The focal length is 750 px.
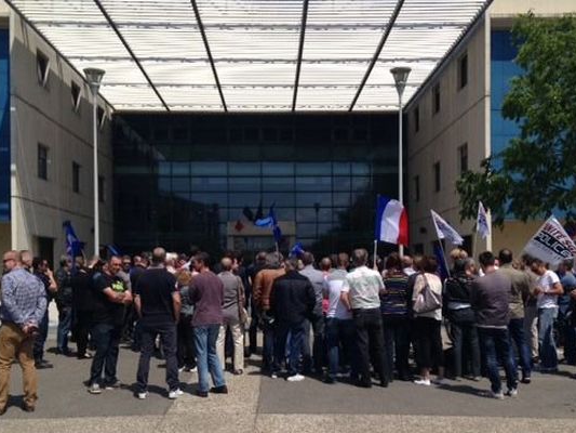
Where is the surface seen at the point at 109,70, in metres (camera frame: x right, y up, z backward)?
(-6.80, 5.54, -28.64)

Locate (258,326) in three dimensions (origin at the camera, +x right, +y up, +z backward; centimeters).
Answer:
(-52, -197, -1352)

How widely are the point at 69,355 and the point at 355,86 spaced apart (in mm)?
20061

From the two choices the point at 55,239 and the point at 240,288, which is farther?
the point at 55,239

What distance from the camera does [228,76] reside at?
29236 millimetres

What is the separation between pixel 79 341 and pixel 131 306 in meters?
1.26

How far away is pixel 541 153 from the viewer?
14321mm

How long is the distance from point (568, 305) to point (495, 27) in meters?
13.6

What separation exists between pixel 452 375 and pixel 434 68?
1933cm

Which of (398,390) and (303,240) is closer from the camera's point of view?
(398,390)

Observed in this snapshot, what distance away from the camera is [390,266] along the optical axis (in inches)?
442

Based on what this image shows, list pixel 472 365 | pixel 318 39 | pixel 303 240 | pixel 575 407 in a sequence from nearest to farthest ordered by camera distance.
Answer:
1. pixel 575 407
2. pixel 472 365
3. pixel 318 39
4. pixel 303 240

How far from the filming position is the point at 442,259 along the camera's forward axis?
12.5m

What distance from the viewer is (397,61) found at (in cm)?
2735

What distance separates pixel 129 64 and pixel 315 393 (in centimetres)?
2015

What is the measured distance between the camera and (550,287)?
1190cm

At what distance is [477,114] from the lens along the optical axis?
80.6 feet

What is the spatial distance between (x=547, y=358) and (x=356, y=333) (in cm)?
340

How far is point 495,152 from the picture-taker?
23.5m

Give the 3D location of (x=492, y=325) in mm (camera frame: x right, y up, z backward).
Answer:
(2675, -1422, -9869)

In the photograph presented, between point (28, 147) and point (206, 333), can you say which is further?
point (28, 147)

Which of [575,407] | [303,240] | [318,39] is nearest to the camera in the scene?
[575,407]

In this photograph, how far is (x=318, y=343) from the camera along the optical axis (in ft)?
38.8
